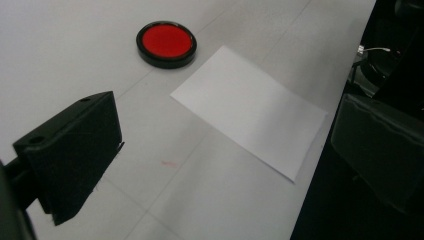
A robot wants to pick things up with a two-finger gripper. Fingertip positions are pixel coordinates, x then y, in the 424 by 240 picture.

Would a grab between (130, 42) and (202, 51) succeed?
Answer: Yes

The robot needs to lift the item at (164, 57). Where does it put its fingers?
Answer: [[127, 44], [204, 49]]

